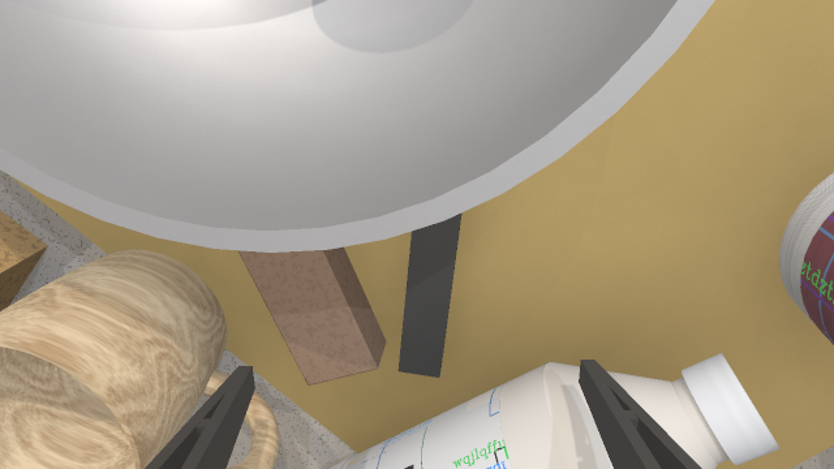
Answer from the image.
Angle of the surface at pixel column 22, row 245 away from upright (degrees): 0 degrees
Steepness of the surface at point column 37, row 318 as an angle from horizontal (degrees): 89 degrees
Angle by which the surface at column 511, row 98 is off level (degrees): 71 degrees
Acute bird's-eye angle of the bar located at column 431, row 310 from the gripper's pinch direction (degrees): 84 degrees
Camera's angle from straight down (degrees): 24 degrees
